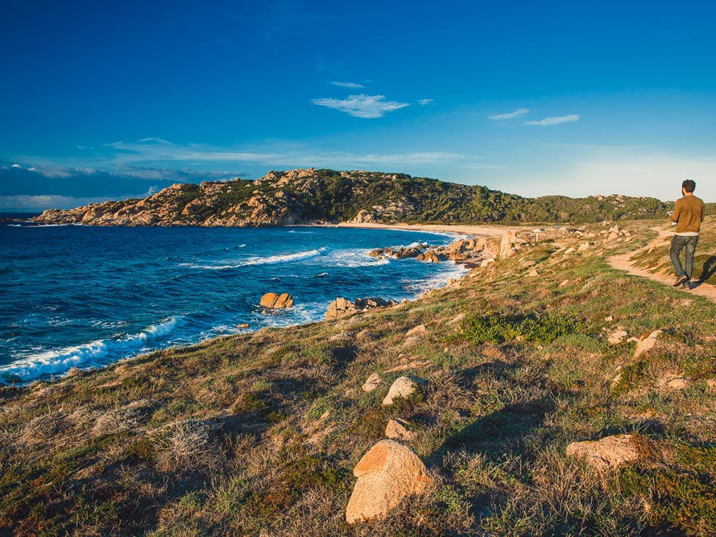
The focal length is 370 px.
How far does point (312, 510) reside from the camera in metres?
4.30

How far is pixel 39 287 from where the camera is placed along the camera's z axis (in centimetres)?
3624

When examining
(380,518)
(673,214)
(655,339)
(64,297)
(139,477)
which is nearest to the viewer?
(380,518)

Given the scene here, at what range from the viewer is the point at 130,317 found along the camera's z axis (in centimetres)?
2694

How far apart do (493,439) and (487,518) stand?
5.82ft

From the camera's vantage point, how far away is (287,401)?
790 centimetres

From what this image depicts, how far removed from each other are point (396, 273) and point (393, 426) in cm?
4099

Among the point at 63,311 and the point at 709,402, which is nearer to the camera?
the point at 709,402

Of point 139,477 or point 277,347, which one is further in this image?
point 277,347

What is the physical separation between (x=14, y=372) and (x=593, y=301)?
23.9 metres

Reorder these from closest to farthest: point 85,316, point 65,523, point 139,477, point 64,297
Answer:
point 65,523 → point 139,477 → point 85,316 → point 64,297

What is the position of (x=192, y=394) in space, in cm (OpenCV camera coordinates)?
(-401, 310, 931)

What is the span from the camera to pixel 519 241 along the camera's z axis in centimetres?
4294

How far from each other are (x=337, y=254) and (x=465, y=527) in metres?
63.8

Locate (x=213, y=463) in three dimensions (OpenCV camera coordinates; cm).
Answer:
(-218, 297, 578)

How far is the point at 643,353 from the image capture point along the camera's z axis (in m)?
6.94

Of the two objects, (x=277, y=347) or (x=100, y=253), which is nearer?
(x=277, y=347)

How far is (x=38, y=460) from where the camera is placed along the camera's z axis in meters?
6.55

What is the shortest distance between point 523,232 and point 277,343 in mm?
50321

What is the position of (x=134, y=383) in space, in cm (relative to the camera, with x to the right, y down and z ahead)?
(-629, 326, 1084)

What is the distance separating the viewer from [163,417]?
26.0ft

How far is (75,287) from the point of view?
3667 centimetres

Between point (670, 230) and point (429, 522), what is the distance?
3179 cm
